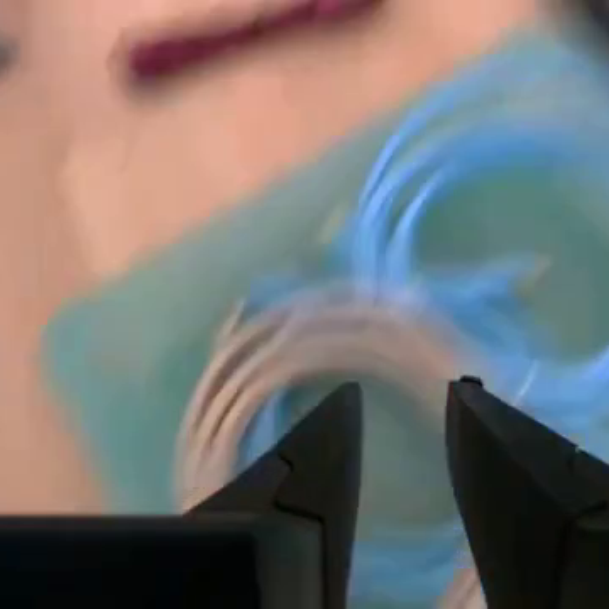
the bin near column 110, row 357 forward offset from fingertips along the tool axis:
0.152 meters
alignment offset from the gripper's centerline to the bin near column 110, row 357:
left: 0.129 meters and down: 0.063 meters
